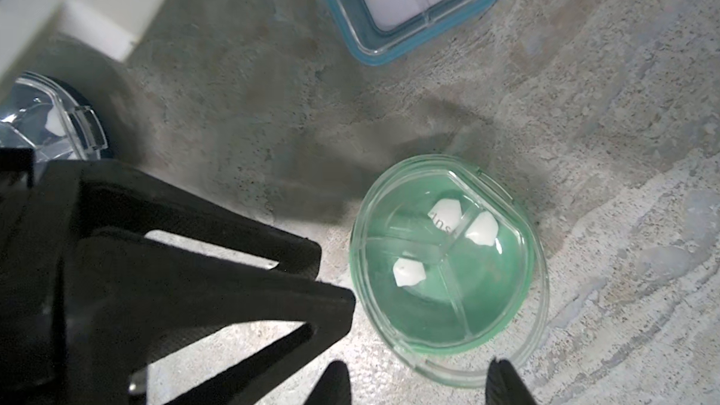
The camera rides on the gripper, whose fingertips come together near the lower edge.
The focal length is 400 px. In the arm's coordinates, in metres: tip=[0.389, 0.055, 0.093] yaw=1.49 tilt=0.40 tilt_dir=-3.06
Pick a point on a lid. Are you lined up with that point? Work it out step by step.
Lid: pixel (449, 266)
Spot straight below the gripper: (423, 266)
Gap right in the image ~ 0.011 m
Gap up in the image ~ 0.001 m
Image right, in the arm's axes = (cos(yaw), sin(yaw)) = (cos(1.49), sin(1.49)) = (0.081, 0.997)
Image up, in the arm's axes = (-sin(yaw), cos(yaw)) = (-0.997, 0.081)
Move = gap right * image right + gap up * image up = 0.011 * (0.081, 0.997) + 0.001 * (-0.997, 0.081) = (0.000, 0.011) m
Target = tip + move = (0.389, 0.055) + (0.000, 0.011) = (0.389, 0.066) m
Length of the move = sqrt(0.000**2 + 0.011**2) = 0.011 m
Lined up (within 0.02 m)? 0.011 < 0.02, so yes
